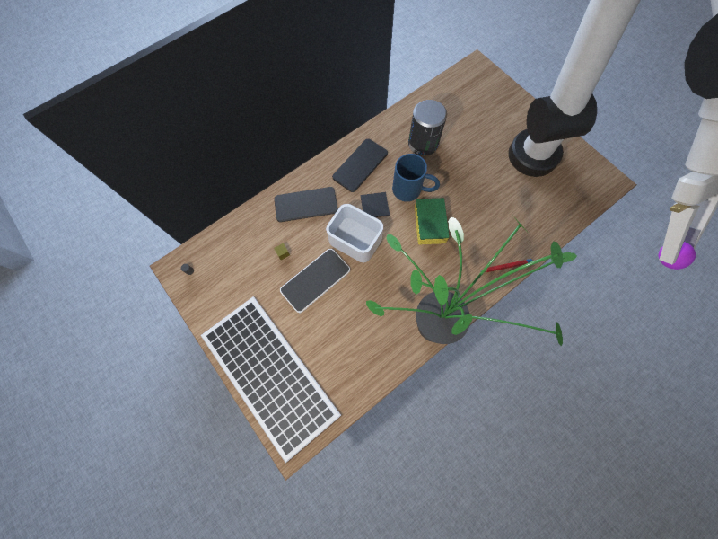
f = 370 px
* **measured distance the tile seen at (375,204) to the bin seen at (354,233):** 8.6 cm
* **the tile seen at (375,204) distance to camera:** 86.0 cm
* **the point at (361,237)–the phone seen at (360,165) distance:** 18.4 cm
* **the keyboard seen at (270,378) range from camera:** 73.2 cm
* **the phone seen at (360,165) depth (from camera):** 88.8 cm
